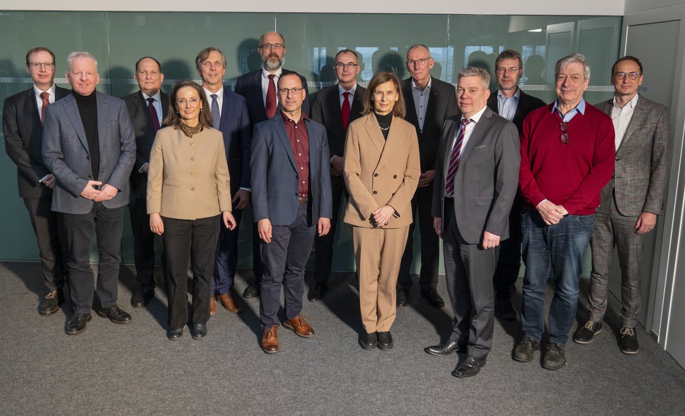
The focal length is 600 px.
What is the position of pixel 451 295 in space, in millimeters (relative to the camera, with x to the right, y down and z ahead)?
(711, 570, 3881)

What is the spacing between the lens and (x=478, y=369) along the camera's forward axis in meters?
3.65

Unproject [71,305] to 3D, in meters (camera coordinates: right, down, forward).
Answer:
(-2.03, 0.73, 4.48)

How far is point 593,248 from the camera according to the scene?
4.10 meters

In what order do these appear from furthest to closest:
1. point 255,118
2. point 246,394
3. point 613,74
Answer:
point 255,118 > point 613,74 > point 246,394

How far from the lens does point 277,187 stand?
12.5 feet

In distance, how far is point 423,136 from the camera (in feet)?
15.0

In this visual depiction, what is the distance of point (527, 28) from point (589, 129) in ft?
6.74

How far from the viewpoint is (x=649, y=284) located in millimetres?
4344

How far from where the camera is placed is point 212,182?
3916mm

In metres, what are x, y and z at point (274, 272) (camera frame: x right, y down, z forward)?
(-0.45, 0.43, 3.97)

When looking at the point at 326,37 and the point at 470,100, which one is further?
the point at 326,37

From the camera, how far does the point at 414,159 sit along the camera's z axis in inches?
150

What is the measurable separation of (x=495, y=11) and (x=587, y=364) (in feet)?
10.1

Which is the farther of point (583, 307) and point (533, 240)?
point (583, 307)

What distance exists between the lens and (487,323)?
3.71 m

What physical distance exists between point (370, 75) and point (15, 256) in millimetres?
3883

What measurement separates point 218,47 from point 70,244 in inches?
88.0

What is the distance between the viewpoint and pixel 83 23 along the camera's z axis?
5387mm

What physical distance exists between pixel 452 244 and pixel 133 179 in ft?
8.11

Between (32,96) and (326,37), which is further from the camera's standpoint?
(326,37)

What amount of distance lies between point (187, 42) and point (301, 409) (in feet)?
11.7

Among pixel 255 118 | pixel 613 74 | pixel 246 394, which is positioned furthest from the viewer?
pixel 255 118
